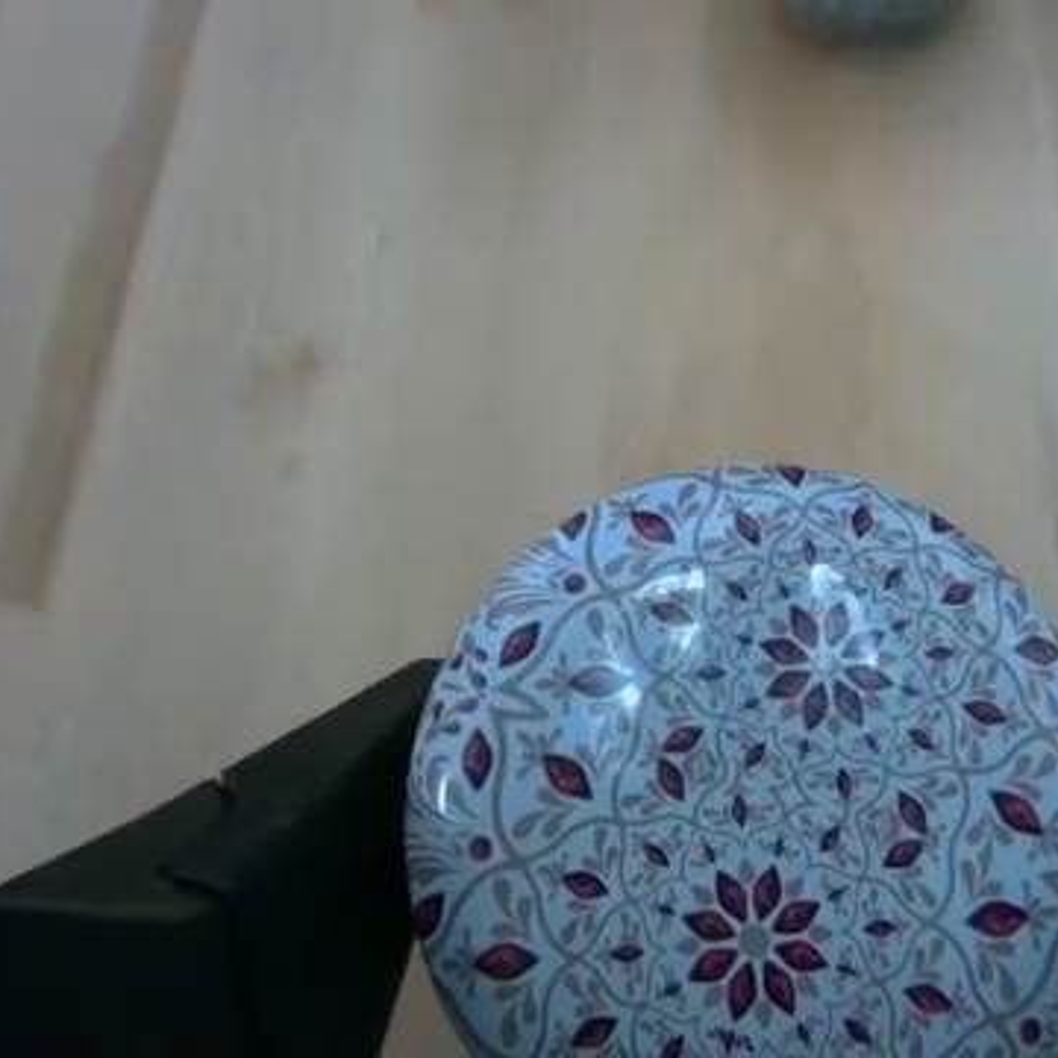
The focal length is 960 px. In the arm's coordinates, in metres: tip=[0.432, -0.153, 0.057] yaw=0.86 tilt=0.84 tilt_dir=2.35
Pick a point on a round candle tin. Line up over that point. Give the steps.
Round candle tin: pixel (768, 771)
Where the gripper would land: (739, 705)
Offset right in the picture ≈ -0.002 m
Offset up in the picture ≈ -0.014 m
Picture right, in the arm's axes = (cos(yaw), sin(yaw)) = (cos(0.86), sin(0.86)) = (0.652, 0.758)
Picture up, in the arm's axes = (-sin(yaw), cos(yaw)) = (-0.758, 0.652)
Move = offset right × picture right + offset up × picture up = -0.002 × (0.652, 0.758) + (-0.014) × (-0.758, 0.652) = (0.009, -0.011) m
Target = tip + move = (0.432, -0.153) + (0.009, -0.011) = (0.441, -0.164) m
Distance to move = √(0.009² + (-0.011)²) = 0.014 m
Lined up before the move (within 0.02 m)? 0.014 < 0.02, so yes
